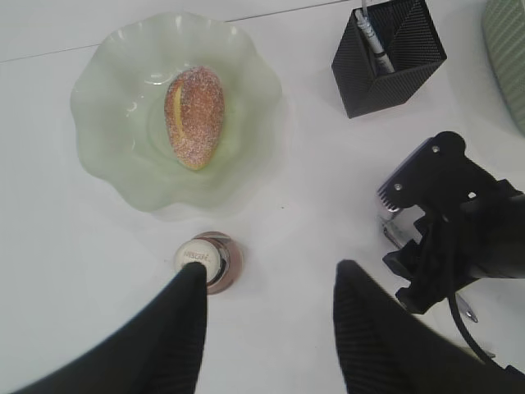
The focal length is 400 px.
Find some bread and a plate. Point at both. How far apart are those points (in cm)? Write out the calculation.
Bread: pixel (195, 115), depth ≈ 41.1 cm
Plate: pixel (107, 91), depth ≈ 44.8 cm
Gap across the image ≈ 10.7 cm
Depth gap = 44.8 − 41.1 = 3.7 cm
Straight-line distance = √(gap across the image² + depth gap²) = √(10.7² + 3.7²) = 11.3 cm
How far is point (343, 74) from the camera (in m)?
0.457
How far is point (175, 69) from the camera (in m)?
0.480
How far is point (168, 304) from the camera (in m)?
0.092
